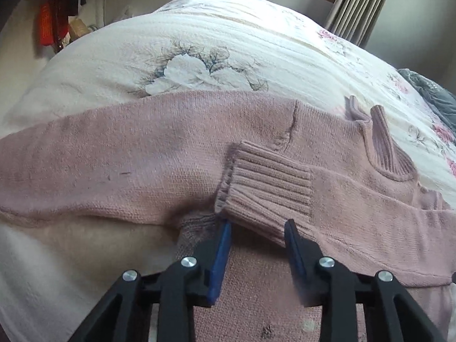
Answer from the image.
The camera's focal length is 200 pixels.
[request] Is the ribbed cuff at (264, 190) narrow enough to fit between fingers that open to 20 centimeters? Return a boolean.
[reply] True
[request] So to get the pink knitted sweater at (262, 161) to the white floral cover at (203, 41), are we moving it closer to the camera or farther from the camera?
[reply] Farther.
[request] Suppose the ribbed cuff doesn't move. Would the white floral cover at (203, 41) have to travel farther from the camera or closer to the camera to reach it?
[reply] Closer.
[request] Please state whether the pink knitted sweater at (262, 161) is down or up from the white floral cover at (203, 41) in the image frame.
[reply] Down.
